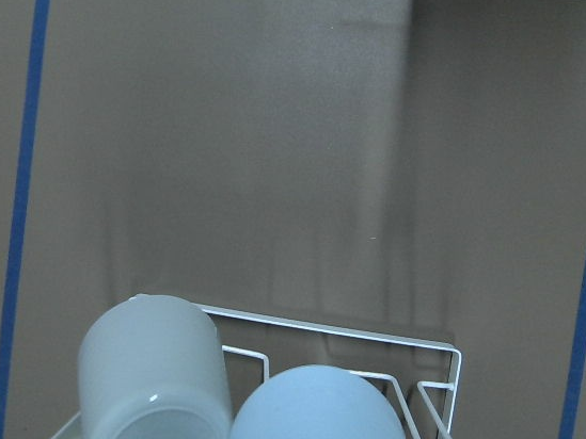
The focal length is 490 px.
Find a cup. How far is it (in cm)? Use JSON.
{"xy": [152, 378], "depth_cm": 19.0}
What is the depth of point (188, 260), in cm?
34.5
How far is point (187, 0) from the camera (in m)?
0.337
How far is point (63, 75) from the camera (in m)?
0.342
